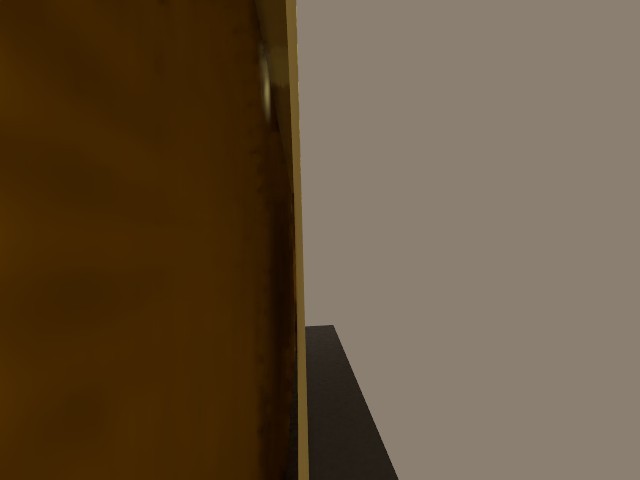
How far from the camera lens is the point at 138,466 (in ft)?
0.911

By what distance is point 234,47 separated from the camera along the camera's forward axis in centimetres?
74.8

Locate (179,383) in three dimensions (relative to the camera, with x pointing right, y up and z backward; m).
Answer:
(-0.222, -0.227, -0.372)

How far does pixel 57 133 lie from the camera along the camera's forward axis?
19.5cm

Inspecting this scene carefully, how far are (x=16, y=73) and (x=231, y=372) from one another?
665 mm

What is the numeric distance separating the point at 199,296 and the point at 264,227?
0.816 metres

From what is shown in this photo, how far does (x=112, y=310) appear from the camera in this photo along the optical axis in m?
0.246

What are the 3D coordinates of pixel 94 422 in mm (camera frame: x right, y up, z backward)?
(-213, -172, -222)

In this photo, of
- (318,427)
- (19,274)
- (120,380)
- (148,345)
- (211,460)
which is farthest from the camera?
(318,427)

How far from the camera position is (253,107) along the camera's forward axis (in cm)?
103.2

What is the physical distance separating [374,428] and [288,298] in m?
1.693

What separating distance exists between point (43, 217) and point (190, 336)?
0.296 meters

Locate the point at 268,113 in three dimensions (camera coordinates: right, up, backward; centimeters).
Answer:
(-33.5, 82.3, -152.7)

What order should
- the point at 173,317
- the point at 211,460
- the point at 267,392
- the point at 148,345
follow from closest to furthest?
the point at 148,345
the point at 173,317
the point at 211,460
the point at 267,392

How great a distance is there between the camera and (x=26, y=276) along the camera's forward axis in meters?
0.171

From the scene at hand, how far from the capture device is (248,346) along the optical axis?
2.716ft

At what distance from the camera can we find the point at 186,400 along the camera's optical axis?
1.287 ft

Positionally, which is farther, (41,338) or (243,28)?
(243,28)

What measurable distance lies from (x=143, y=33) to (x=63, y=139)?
0.214 meters

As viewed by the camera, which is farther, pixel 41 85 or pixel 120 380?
pixel 120 380

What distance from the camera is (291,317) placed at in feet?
11.626

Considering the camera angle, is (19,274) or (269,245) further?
(269,245)

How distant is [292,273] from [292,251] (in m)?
0.450
